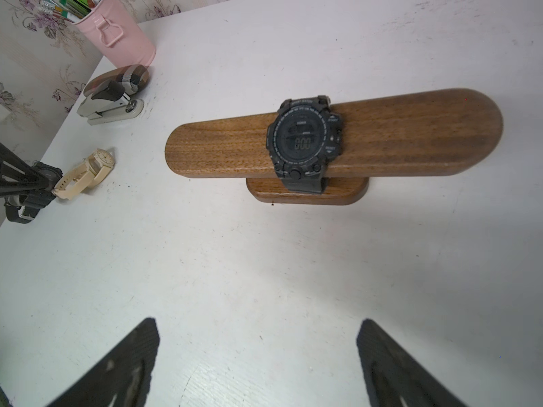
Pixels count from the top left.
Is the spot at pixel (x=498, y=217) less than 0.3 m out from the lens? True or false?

true

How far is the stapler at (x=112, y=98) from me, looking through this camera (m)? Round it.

I'd estimate 0.38 m.

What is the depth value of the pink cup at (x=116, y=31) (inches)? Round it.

It's 16 in away.

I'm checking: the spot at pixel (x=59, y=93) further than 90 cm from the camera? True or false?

false

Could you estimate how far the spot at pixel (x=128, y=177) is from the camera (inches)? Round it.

It's about 14 in away.

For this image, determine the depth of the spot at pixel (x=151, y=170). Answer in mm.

Close to 347 mm.

